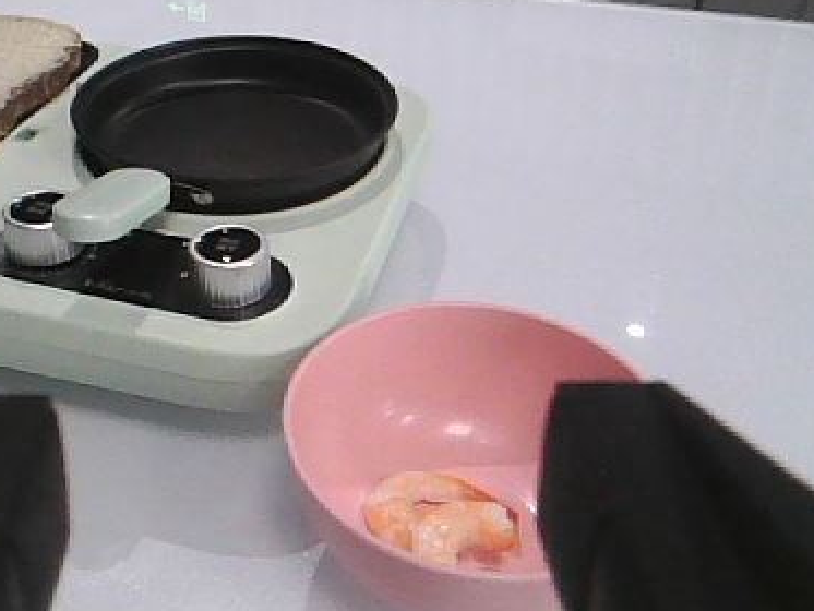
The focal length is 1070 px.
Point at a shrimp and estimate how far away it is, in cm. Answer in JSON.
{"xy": [437, 516], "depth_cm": 36.6}
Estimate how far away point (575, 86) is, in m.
0.727
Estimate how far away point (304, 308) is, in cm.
41.7
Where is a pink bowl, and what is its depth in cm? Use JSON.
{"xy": [441, 385], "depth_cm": 41.4}
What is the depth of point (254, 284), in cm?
41.6
